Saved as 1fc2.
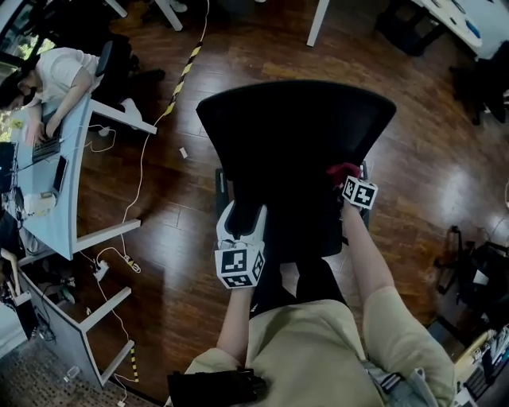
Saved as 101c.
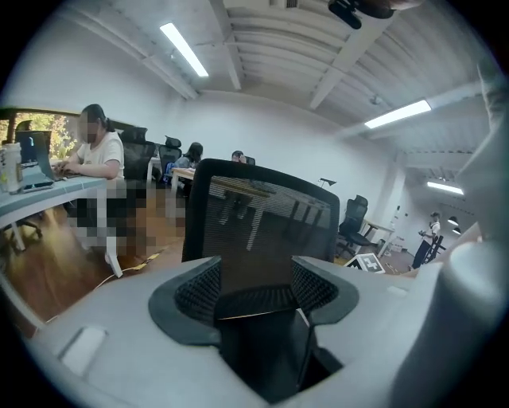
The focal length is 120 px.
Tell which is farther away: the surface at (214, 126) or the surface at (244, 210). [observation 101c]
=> the surface at (214, 126)
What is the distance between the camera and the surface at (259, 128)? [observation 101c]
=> 2.31 meters
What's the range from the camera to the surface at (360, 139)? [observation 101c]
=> 2.15 meters
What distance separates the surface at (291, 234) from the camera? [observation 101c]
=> 0.34 meters
